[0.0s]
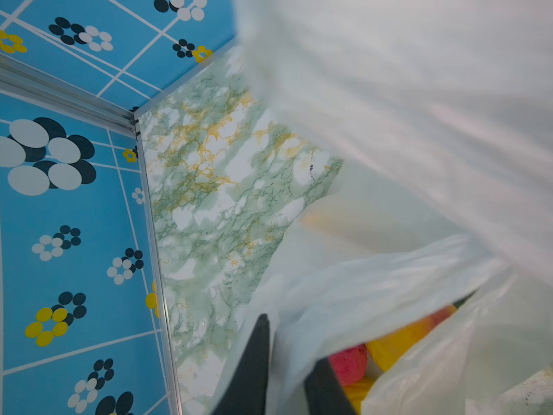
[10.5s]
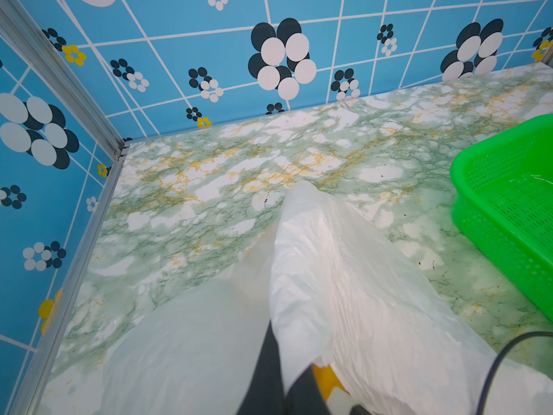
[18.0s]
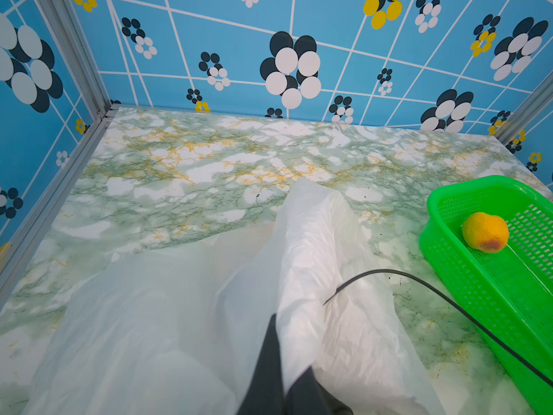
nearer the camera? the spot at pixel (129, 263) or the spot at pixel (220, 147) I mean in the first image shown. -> The spot at pixel (220, 147)
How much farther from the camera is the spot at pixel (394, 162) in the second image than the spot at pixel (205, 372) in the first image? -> 74 millimetres
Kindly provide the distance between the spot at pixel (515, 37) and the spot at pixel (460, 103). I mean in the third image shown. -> 168 millimetres
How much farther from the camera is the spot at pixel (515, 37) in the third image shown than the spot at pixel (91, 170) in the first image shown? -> 81 millimetres
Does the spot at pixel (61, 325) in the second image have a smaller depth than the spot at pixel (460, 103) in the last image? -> Yes
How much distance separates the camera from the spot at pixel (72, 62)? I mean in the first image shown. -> 385 millimetres
